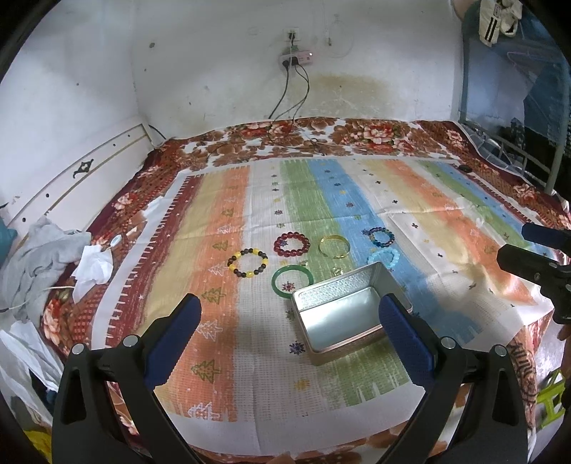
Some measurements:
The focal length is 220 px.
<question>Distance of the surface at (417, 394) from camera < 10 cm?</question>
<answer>no</answer>
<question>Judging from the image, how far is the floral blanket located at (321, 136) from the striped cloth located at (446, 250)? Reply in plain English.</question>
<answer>About 85.3 cm apart.</answer>
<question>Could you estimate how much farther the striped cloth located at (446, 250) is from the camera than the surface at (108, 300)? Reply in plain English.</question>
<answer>Around 8.3 cm, I think.</answer>
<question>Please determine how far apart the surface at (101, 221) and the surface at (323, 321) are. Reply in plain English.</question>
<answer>Looks like 81.0 cm.</answer>
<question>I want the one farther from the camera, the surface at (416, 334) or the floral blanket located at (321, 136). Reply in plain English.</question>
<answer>The floral blanket located at (321, 136), by depth.</answer>
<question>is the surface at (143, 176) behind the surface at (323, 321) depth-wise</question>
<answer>yes</answer>
